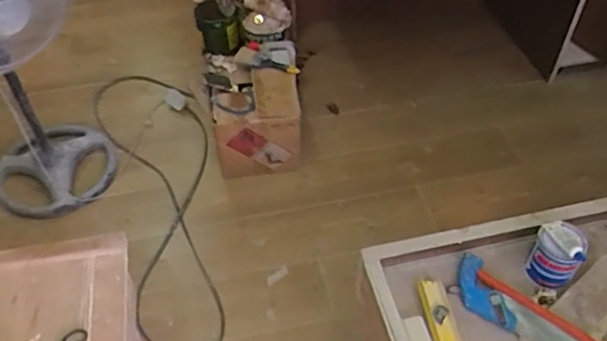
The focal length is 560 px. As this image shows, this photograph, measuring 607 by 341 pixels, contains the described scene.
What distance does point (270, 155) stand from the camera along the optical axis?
5.723 feet

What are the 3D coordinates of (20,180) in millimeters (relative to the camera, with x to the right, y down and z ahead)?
(-887, 31, 1769)

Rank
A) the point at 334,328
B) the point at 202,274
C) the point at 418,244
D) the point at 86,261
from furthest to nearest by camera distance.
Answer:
the point at 202,274, the point at 334,328, the point at 418,244, the point at 86,261

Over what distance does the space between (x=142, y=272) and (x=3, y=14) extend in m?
0.77

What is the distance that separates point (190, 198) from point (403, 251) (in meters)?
0.81

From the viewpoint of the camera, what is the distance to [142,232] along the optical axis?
5.552ft

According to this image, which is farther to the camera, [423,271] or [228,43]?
[228,43]

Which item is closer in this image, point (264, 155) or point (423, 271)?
point (423, 271)

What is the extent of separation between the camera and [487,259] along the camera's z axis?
116.7 cm

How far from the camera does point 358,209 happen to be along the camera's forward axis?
1.69m

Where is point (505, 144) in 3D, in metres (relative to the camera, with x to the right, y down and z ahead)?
(0.624, -0.080, 1.740)

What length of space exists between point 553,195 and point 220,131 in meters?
1.01

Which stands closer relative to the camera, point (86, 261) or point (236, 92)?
point (86, 261)

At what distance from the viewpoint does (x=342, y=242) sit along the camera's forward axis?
1603 mm

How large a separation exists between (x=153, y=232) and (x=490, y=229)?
38.89 inches

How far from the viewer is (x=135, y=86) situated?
203.7 centimetres

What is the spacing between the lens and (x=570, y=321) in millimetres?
1064

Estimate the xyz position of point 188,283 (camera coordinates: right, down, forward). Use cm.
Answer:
(-32.4, 31.9, 159.0)

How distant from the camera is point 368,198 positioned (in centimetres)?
170.8

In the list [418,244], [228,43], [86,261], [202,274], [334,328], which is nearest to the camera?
[86,261]

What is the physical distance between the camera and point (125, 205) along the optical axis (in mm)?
1757

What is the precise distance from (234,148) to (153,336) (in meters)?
0.58

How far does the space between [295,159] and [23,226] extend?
0.86m
